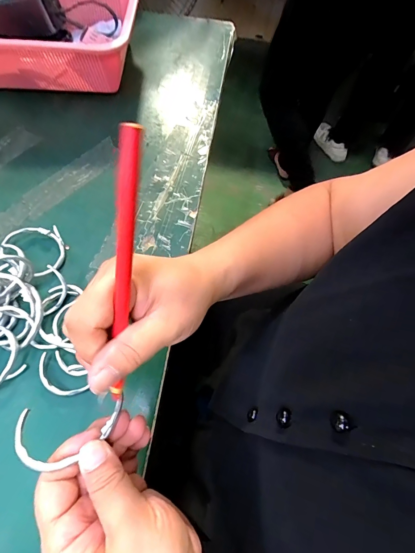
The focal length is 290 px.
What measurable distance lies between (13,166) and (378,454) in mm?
476

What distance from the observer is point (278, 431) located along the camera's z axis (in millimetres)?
195

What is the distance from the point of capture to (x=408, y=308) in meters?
0.162

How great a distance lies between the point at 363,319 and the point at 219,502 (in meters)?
0.243

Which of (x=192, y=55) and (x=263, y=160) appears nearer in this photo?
(x=192, y=55)

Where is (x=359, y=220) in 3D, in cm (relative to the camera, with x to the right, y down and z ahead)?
(13.3, -4.9, 25.7)

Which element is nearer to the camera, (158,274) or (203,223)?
(158,274)

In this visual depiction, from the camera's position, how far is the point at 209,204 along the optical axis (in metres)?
1.209

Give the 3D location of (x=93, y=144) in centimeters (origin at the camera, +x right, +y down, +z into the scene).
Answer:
(-15.7, -18.2, 40.7)

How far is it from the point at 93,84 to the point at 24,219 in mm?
233

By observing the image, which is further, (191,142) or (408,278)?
(191,142)

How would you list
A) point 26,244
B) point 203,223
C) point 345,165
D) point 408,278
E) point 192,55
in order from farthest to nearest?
point 345,165
point 203,223
point 192,55
point 26,244
point 408,278

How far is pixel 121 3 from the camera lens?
1.539ft

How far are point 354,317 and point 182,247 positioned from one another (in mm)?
208

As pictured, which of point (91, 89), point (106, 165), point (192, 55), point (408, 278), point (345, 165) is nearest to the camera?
point (408, 278)

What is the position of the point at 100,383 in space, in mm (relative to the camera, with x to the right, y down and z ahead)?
(-56, 56, 155)

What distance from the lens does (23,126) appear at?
41.7 centimetres

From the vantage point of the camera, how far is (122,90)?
455 millimetres

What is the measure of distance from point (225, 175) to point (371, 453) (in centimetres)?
123.1

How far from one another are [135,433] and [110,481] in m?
0.034

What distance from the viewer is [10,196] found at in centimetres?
36.6

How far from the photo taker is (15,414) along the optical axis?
264mm

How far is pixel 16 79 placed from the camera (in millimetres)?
424
